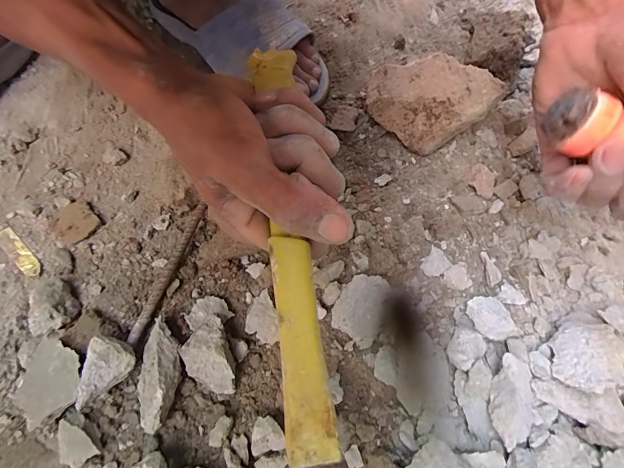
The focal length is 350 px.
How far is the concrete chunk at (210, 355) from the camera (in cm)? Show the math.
Endpoints: (208, 317), (233, 393)
Physical span ≈ 6.0 cm
Span in pixels = sqrt((233 - 208)^2 + (393 - 317)^2) = 80 px
Depth = focal length * physical span / span in pixels = 350 * 6.0 / 80 = 26.2 cm
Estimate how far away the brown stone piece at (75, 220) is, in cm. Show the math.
Endpoints: (53, 237), (92, 208)
Physical span ≈ 4.3 cm
Span in pixels = sqrt((92 - 53)^2 + (237 - 208)^2) = 49 px
Depth = focal length * physical span / span in pixels = 350 * 4.3 / 49 = 30.7 cm
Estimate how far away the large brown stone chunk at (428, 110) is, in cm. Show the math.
Endpoints: (389, 132), (483, 68)
Physical span ≈ 11.4 cm
Span in pixels = sqrt((483 - 389)^2 + (132 - 68)^2) = 114 px
Depth = focal length * physical span / span in pixels = 350 * 11.4 / 114 = 35.0 cm
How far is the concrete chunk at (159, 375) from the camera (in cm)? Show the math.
Endpoints: (167, 325), (146, 433)
Physical span ≈ 8.1 cm
Span in pixels = sqrt((167 - 146)^2 + (433 - 325)^2) = 110 px
Depth = focal length * physical span / span in pixels = 350 * 8.1 / 110 = 25.8 cm
